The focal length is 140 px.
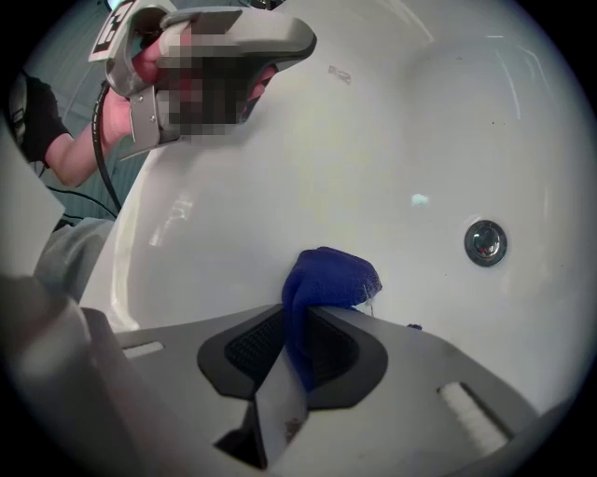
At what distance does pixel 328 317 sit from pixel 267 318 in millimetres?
41

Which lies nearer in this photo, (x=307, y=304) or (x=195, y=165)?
(x=307, y=304)

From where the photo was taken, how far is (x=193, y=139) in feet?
0.48

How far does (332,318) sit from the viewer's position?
80 millimetres

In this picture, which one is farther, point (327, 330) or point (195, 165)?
point (195, 165)

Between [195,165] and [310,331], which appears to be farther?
[195,165]

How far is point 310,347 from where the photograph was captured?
0.10m

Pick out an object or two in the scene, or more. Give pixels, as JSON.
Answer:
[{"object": "cloth", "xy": [329, 277]}, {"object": "drain", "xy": [484, 241]}]

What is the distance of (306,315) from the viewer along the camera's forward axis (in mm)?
100

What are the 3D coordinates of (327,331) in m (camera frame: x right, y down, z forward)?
(0.020, 0.059, 0.077)

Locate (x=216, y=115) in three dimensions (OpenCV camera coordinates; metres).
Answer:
(-0.073, -0.111, 0.095)

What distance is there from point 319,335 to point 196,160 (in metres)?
0.23

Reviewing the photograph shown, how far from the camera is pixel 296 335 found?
101 mm

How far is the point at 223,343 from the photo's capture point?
0.05m

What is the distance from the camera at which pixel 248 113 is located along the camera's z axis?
110mm

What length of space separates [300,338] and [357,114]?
0.37 m

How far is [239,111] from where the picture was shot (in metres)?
0.10

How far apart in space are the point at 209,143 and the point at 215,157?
0.093 ft
